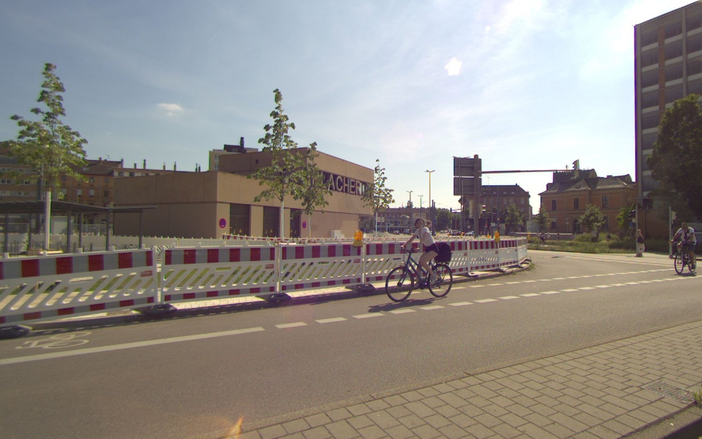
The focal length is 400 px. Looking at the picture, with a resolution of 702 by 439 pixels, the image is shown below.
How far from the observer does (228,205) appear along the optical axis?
24.5 metres

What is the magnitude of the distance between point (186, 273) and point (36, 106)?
6.82 metres

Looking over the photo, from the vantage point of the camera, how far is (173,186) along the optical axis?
24697mm

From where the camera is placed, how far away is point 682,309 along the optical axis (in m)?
6.69

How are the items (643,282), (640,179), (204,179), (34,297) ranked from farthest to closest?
(640,179)
(204,179)
(643,282)
(34,297)

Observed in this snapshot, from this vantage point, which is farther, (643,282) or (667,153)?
(667,153)

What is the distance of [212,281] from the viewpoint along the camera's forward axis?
11303 mm

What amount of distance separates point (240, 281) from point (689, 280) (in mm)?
12098

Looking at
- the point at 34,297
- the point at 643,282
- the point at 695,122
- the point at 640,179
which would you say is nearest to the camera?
the point at 34,297

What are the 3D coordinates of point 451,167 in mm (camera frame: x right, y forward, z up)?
(6501, 25613, 3251)

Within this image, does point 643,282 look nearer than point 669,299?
No

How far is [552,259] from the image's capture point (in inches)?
740

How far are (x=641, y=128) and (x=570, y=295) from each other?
79.9 meters

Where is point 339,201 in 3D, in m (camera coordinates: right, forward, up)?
(-0.98, 36.19, 1.51)

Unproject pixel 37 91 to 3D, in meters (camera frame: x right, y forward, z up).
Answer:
(-8.55, 11.35, 3.36)

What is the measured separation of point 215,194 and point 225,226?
1.89 m

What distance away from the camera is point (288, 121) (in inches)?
532

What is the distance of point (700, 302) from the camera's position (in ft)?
23.7

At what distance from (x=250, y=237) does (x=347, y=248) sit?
46.5 ft

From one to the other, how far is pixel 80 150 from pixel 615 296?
44.8 feet

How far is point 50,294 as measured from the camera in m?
9.12

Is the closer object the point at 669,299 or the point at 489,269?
the point at 669,299

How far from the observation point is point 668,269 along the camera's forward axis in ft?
44.9
